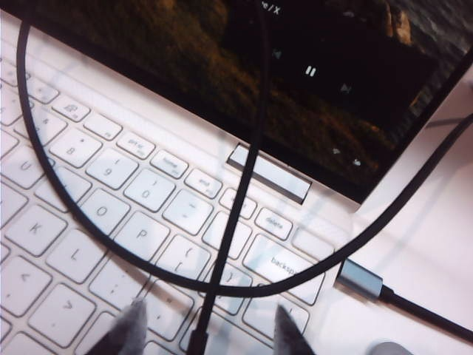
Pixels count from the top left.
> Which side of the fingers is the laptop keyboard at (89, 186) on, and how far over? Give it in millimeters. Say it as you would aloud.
Left fifty-five millimetres
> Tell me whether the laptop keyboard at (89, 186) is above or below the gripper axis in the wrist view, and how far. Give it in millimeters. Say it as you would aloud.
Up six millimetres
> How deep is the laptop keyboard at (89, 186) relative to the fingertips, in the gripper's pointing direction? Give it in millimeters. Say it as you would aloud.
Fifty-three millimetres
